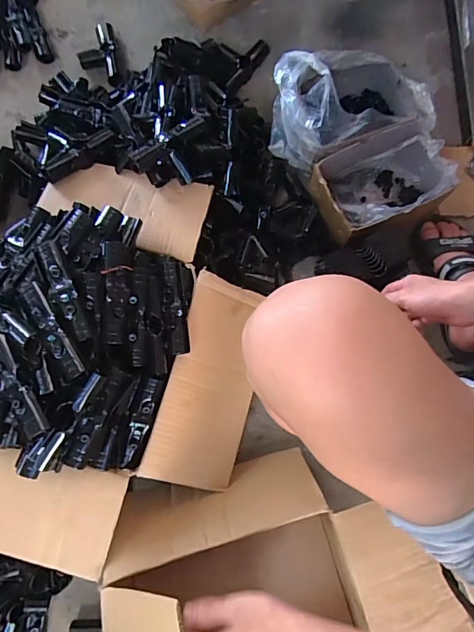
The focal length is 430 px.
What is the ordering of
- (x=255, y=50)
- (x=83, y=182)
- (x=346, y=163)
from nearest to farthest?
1. (x=83, y=182)
2. (x=346, y=163)
3. (x=255, y=50)

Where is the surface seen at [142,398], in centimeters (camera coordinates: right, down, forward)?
(-13.0, 11.4, 59.3)

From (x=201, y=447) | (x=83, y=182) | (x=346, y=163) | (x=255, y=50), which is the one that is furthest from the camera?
(x=255, y=50)

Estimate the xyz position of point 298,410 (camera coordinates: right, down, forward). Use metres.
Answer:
(0.045, 0.069, 0.314)

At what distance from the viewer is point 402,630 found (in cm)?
52.2

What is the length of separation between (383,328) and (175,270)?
0.372 meters

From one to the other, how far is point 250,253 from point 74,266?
0.955 ft

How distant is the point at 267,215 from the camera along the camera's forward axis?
2.490 feet

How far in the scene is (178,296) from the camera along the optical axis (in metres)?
0.615

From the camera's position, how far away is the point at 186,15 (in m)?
0.918

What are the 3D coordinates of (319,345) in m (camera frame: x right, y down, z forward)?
(0.055, 0.020, 0.291)

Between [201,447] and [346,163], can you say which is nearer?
[201,447]

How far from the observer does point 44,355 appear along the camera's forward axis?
51.6cm

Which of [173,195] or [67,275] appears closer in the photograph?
[67,275]

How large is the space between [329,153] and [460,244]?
0.889ft

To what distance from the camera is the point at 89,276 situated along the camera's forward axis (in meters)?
0.543

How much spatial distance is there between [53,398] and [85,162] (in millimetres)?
391

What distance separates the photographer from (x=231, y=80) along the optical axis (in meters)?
0.873

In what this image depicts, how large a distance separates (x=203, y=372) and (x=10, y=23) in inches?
34.50

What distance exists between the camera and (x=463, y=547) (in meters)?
0.408

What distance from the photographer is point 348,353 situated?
0.956ft

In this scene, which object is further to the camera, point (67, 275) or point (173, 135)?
point (173, 135)

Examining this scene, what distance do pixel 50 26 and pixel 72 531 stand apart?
1.034 metres
